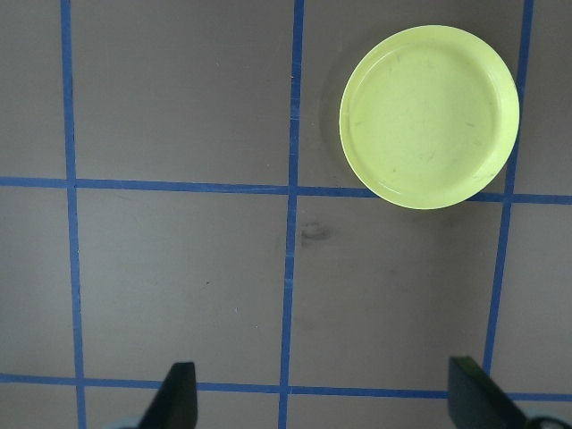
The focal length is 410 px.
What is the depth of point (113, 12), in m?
0.428
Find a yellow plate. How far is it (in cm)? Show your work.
Position in the image: (430, 107)
Opposite edges: (429, 26), (429, 207)
Span in pixels = 207 − 26 = 181 px
Physical span ≈ 18.5 cm
Distance from the camera = focal length × physical span / span in pixels = 410 × 18.5 / 181 = 41.9 cm
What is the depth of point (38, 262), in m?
0.472
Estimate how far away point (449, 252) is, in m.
0.467
